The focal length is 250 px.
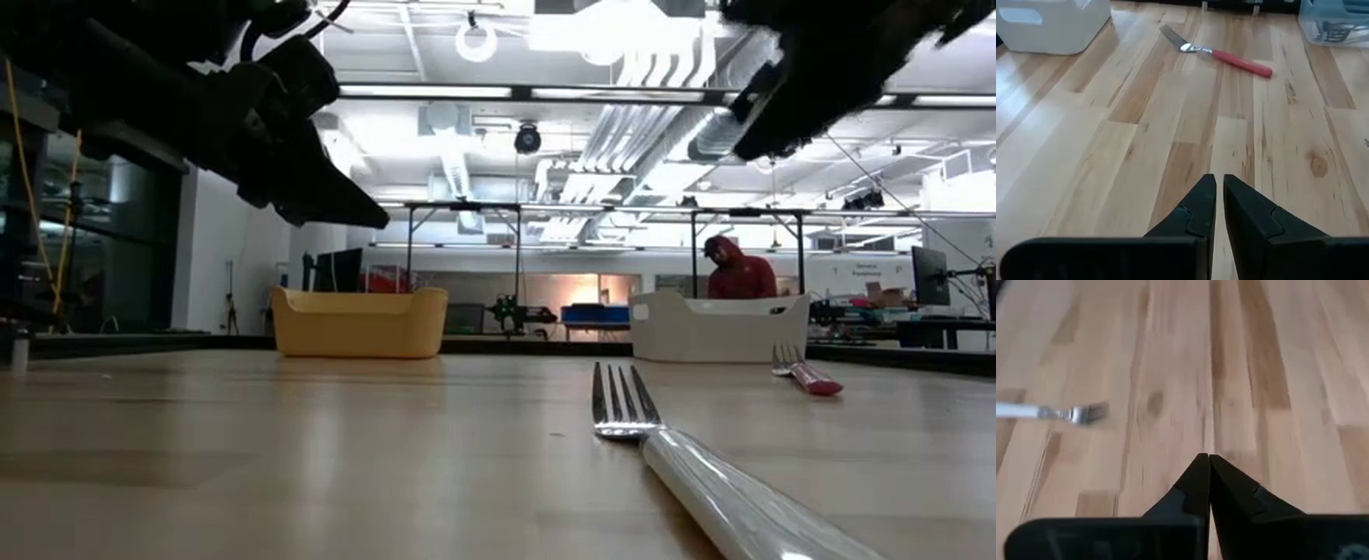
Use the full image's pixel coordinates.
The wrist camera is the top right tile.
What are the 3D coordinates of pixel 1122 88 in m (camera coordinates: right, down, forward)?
(-0.079, -0.068, 0.340)

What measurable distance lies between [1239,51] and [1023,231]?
1.206 feet

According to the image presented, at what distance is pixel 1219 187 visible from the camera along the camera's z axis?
0.227 meters

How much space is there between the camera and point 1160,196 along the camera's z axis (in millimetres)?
226

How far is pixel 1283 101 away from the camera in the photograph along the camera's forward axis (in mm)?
317

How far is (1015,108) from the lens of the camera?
31.4cm

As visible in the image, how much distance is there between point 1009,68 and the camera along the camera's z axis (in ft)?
1.230

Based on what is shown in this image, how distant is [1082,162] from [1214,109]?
158 millimetres

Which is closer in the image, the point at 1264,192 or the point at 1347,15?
the point at 1264,192

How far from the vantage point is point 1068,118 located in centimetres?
29.9

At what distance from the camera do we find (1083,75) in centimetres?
36.2

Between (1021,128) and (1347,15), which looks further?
(1347,15)

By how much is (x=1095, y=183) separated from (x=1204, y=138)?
11.9 centimetres

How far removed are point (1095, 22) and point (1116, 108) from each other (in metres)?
0.217

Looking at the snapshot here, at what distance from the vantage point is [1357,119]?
292 millimetres

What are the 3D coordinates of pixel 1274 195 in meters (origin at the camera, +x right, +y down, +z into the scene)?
(0.084, 0.051, 0.223)

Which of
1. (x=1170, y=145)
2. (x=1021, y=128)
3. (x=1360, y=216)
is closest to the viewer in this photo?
(x=1360, y=216)

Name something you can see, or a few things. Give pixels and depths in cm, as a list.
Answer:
- red-handled fork (1219, 54): 38.3 cm
